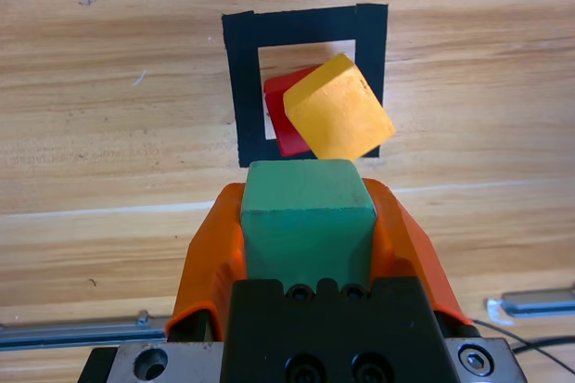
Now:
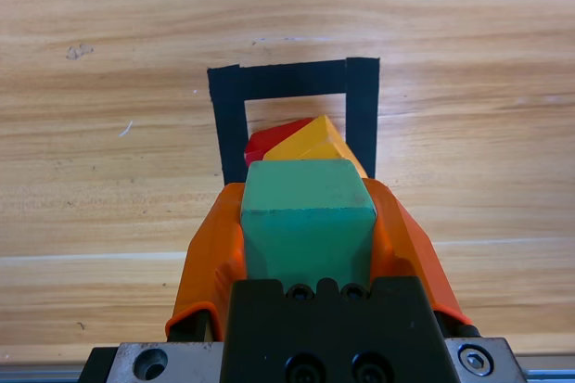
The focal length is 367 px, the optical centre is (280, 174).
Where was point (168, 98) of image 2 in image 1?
[182, 46]
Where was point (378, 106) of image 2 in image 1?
[386, 52]
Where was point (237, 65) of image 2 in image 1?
[252, 11]
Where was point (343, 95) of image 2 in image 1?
[353, 42]
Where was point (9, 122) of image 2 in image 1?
[19, 73]
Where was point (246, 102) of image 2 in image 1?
[259, 49]
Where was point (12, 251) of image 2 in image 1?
[22, 208]
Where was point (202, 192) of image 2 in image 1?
[215, 141]
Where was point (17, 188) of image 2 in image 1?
[27, 142]
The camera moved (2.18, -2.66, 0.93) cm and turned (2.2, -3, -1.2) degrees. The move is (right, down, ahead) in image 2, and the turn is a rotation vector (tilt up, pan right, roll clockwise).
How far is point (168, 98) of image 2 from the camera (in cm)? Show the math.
In image 1: (182, 46)
Lens distortion: small
With the camera's turn undone = (182, 46) rotated by (-2.2, 3, 1.2) degrees = (206, 61)
Parallax in x = 206 - 168 = 38 px
Pixels from centre = 206 - 280 = -74 px
Depth = (focal length * move right - pixels from centre * move ahead) / parallax = (367 * 2.18 - (-74) * 0.93) / 38 = (800.06 - (-68.82)) / 38 = 868.88 / 38 = 22.9 cm
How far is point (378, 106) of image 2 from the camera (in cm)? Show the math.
In image 1: (386, 52)
Lens distortion: small
With the camera's turn undone = (386, 52) rotated by (-2.2, 3, 1.2) degrees = (408, 68)
Parallax in y = 68 - 106 = -38 px
Pixels from centre = 68 - 174 = -106 px
Depth = (focal length * move down - pixels from centre * move ahead) / parallax = (367 * (-2.66) - (-106) * 0.93) / (-38) = (-976.22 - (-98.58)) / (-38) = -877.64 / (-38) = 23.1 cm
